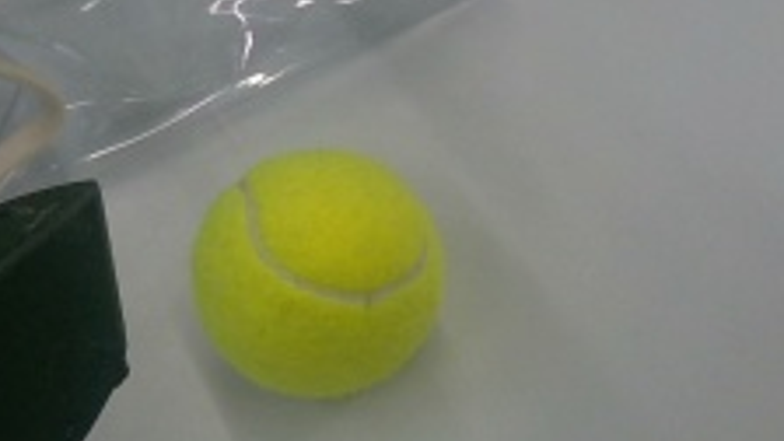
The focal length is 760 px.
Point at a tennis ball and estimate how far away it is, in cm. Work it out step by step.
Location: (320, 260)
Endpoints: (194, 274), (442, 274)
Size in pixels = 442 - 194 = 248 px
Actual size ~ 6.3 cm
Distance = focal length * actual size / size in pixels = 760 * 6.3 / 248 = 19.3 cm
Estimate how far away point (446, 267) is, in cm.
24.5
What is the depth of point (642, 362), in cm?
22.2
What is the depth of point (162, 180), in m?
0.273
